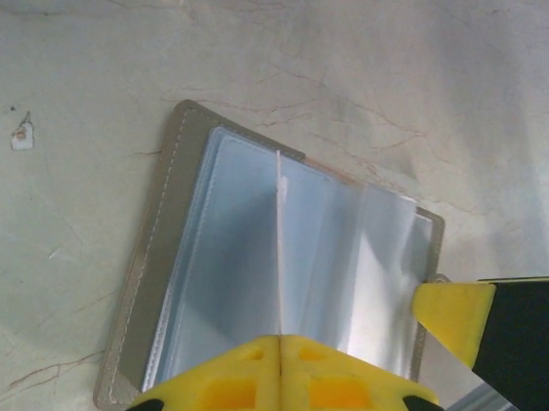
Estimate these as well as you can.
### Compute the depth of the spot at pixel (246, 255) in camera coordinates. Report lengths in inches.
The spot at pixel (246, 255) sits about 5.5 inches away.

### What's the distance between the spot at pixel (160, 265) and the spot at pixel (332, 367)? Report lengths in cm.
Close to 7.5 centimeters.

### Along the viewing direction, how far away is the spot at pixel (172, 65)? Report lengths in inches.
I'd estimate 5.4 inches.

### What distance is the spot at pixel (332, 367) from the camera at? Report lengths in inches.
I'd estimate 2.9 inches.

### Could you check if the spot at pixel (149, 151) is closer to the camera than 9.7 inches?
yes

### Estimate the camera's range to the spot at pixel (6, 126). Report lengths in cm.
I'd say 11.0 centimeters.

